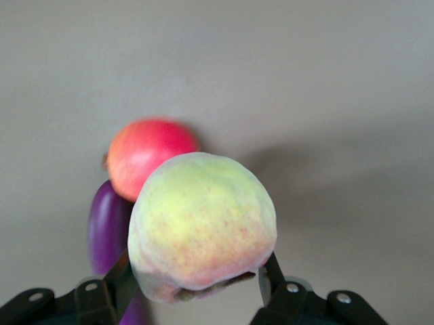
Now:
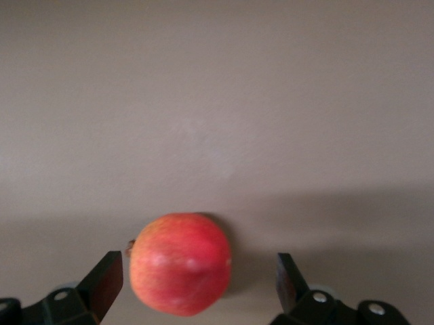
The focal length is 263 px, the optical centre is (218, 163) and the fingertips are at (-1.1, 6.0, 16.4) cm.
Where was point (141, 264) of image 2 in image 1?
[118, 165]
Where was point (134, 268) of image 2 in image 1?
[113, 170]
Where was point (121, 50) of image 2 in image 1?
out of view
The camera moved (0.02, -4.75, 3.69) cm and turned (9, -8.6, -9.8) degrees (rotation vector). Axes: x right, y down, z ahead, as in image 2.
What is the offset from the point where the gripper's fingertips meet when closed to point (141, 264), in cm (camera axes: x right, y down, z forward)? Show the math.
Same point in image 1: (118, 165)
Lens distortion: small
Corrected for the turn = (118, 165) rotated by (-9, 8.6, 9.8) degrees = (158, 192)
Shift in y = 192 - 264 = -72 px
Pixels from centre = 192 - 163 = 29 px
Depth = (focal length * move down - pixels from centre * move ahead) / shift = (263 * (-4.75) - 29 * 3.69) / (-72) = (-1249.25 - 107.01) / (-72) = -1356.26 / (-72) = 18.8 cm
Right of the camera = (x - centre x) * depth / focal length = (141 - 218) * 18.8 / 263 = -5.5 cm
Down from the camera = (y - centre y) * depth / focal length = (264 - 163) * 18.8 / 263 = 7.2 cm
Offset = (right, down, depth) - fingertips = (-5.5, 7.2, 18.8) - (-1.1, 6.0, 16.4) = (-4.4, 1.2, 2.4) cm
Between the fingers? no
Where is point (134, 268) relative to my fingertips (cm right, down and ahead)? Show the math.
Same point in image 1: (113, 170)
Lens distortion: small
Corrected for the turn = (113, 170) rotated by (-9, 8.6, 9.8) degrees = (152, 196)
Shift in y = 196 - 268 = -72 px
Pixels from centre = 196 - 163 = 33 px
Depth = (focal length * move down - pixels from centre * move ahead) / shift = (263 * (-4.75) - 33 * 3.69) / (-72) = (-1249.25 - 121.77) / (-72) = -1371.02 / (-72) = 19.0 cm
Right of the camera = (x - centre x) * depth / focal length = (134 - 218) * 19.0 / 263 = -6.1 cm
Down from the camera = (y - centre y) * depth / focal length = (268 - 163) * 19.0 / 263 = 7.6 cm
Offset = (right, down, depth) - fingertips = (-6.1, 7.6, 19.0) - (-1.1, 6.0, 16.4) = (-5.0, 1.6, 2.6) cm
Between the fingers? no
